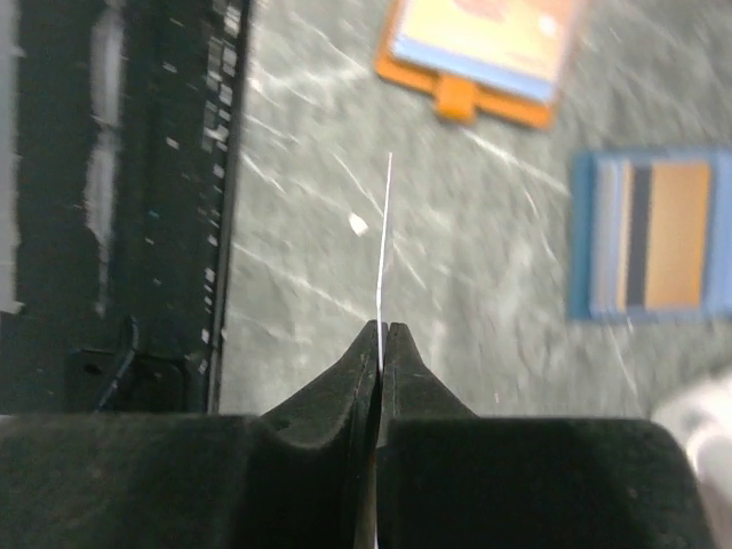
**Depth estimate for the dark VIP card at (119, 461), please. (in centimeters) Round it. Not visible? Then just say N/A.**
N/A

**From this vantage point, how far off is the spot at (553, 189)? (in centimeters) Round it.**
29

